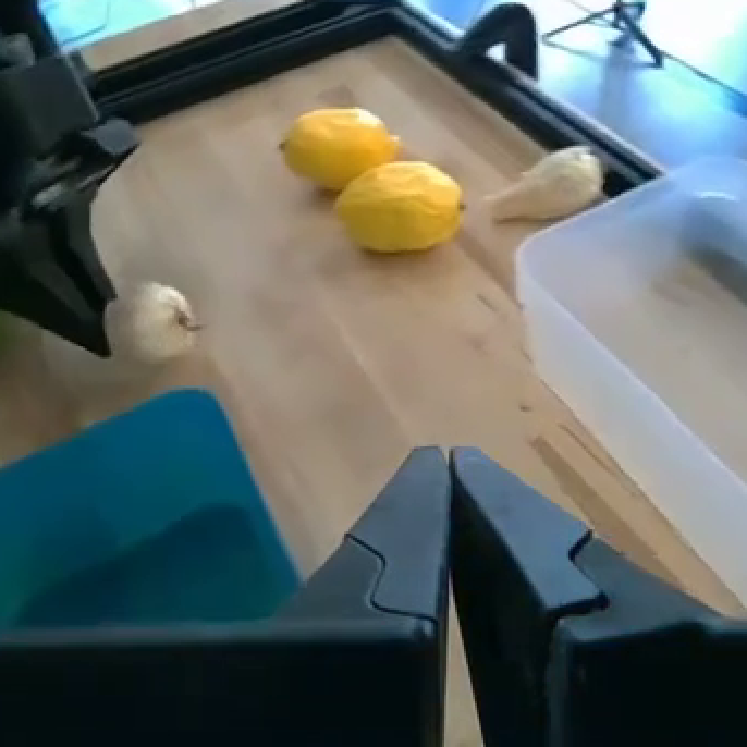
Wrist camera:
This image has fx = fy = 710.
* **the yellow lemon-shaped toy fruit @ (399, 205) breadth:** 5 centimetres
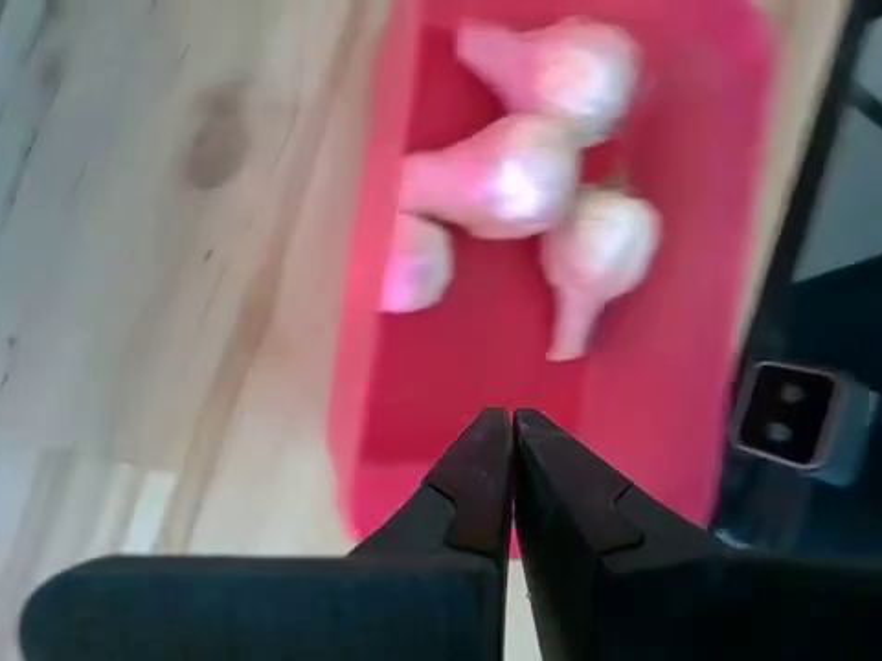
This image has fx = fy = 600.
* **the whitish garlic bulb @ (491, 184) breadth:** 4 centimetres
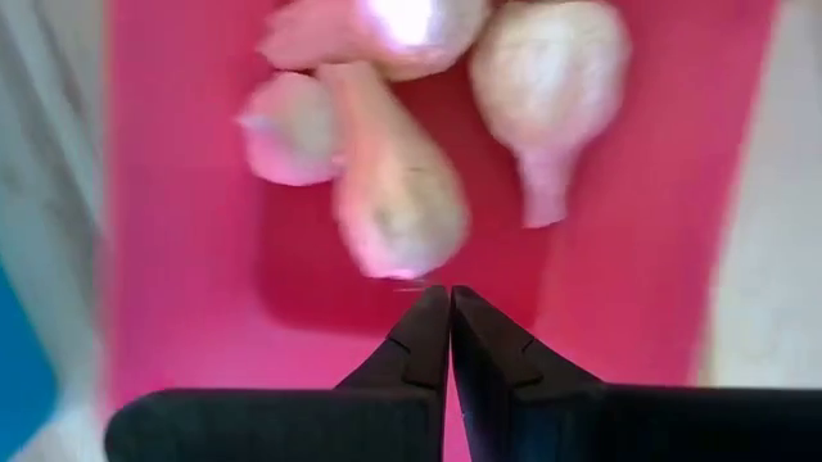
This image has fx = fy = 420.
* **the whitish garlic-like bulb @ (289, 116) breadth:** 3 centimetres
